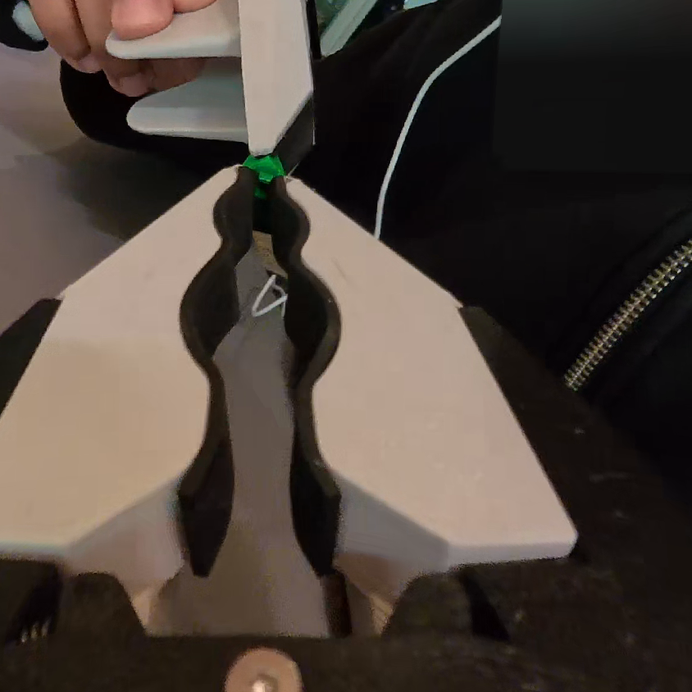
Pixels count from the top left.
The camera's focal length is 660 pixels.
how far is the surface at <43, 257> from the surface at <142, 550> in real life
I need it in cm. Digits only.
21.3
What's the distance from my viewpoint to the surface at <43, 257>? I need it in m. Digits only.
0.250
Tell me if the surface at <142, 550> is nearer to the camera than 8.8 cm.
Yes
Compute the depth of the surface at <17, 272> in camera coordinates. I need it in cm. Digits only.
23.3
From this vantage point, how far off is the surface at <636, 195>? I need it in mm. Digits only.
236
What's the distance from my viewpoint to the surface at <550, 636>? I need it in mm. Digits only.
65
